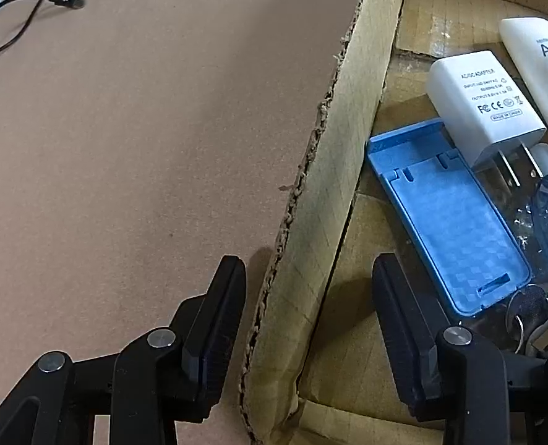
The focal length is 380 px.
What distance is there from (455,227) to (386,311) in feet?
0.156

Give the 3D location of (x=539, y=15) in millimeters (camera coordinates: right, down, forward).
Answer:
(167, -126, 170)

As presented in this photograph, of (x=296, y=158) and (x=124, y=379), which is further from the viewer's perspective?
(x=296, y=158)

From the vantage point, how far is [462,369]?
0.068 m

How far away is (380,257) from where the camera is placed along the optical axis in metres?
0.116

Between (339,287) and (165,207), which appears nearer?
(339,287)

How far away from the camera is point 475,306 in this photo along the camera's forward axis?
11.3cm

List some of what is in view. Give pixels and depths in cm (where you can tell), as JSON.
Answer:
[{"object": "tan cork-like mat", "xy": [119, 102], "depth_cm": 18.4}, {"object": "open cardboard box", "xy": [360, 78]}, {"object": "white adapter", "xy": [483, 102], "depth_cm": 12.7}]

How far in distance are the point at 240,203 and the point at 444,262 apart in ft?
0.268

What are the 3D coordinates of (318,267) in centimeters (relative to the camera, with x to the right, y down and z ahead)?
(1.3, 1.3, 11.1)

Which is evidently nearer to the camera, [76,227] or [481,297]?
[481,297]

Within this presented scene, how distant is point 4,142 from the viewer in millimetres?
187

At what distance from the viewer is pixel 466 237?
0.124 metres

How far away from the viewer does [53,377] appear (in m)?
0.067

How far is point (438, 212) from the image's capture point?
0.129 meters

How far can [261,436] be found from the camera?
7.2 cm

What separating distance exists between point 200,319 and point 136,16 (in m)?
0.213

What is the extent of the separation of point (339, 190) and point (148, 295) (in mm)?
85
